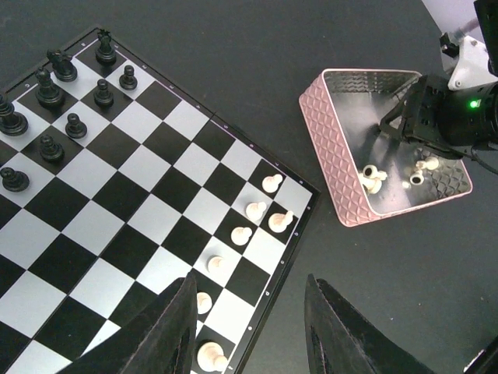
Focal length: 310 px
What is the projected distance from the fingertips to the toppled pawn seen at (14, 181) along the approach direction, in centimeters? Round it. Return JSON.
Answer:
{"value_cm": 12}
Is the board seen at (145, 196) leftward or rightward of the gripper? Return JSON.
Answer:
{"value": "left"}
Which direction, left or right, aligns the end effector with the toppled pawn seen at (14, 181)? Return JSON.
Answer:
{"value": "left"}
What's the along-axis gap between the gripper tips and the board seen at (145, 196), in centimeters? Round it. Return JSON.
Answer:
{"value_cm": 15}
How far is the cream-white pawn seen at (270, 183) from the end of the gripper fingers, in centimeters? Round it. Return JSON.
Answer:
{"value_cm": 20}
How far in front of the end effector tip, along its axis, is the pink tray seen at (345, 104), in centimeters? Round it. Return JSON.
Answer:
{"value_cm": 33}
